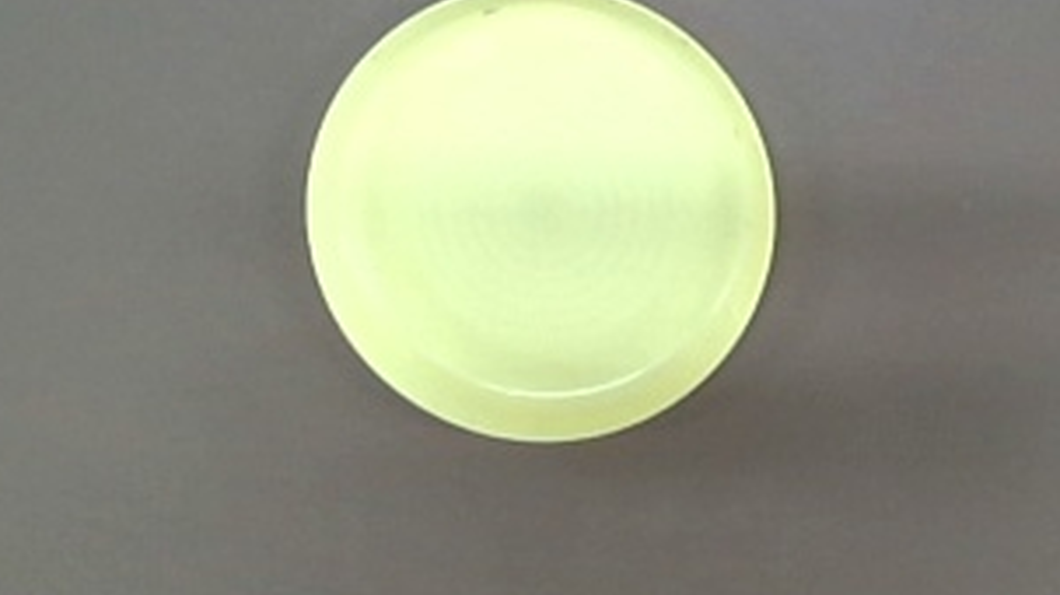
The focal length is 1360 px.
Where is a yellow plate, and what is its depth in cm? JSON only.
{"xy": [540, 204], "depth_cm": 55.2}
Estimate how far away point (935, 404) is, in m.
0.567
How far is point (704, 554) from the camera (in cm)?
57.9
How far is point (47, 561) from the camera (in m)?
0.581
